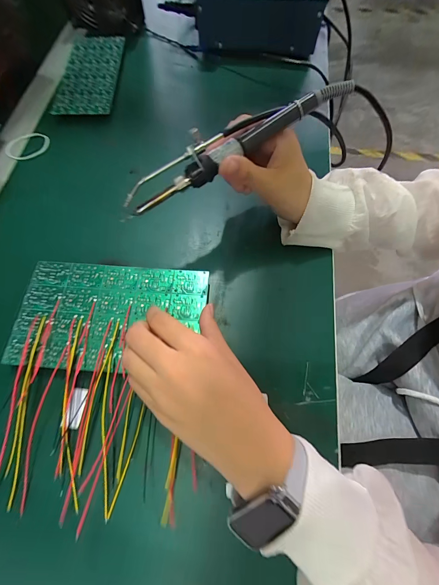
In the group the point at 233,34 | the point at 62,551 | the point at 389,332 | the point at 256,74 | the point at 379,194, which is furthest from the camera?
the point at 233,34

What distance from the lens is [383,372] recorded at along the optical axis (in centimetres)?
32.0

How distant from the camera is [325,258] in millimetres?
295

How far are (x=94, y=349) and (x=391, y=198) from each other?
0.317 metres

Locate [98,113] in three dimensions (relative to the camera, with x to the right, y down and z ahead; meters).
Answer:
(-0.162, -0.239, 0.368)

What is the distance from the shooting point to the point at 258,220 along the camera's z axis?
313mm

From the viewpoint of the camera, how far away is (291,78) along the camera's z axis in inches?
15.69

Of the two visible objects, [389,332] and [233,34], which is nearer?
[389,332]

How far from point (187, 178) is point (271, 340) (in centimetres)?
16.5

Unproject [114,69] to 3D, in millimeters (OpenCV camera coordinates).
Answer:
(-154, -327, 405)

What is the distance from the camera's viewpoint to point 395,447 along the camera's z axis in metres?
0.272

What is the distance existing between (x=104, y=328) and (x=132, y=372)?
0.074 meters

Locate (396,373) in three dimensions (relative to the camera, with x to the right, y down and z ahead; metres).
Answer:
(0.201, 0.092, 0.313)

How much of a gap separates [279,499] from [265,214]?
0.258 metres

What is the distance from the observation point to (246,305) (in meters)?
0.280

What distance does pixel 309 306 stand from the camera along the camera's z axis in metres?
0.277

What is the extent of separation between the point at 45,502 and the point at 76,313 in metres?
0.155

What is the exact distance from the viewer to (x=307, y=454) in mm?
187

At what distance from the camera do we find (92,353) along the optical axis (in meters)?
0.247

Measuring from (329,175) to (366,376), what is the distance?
0.244 m

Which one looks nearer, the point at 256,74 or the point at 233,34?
the point at 256,74

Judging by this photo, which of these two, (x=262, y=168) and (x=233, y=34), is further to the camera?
(x=233, y=34)

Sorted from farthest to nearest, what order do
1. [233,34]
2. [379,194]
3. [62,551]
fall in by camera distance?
[233,34] > [379,194] > [62,551]
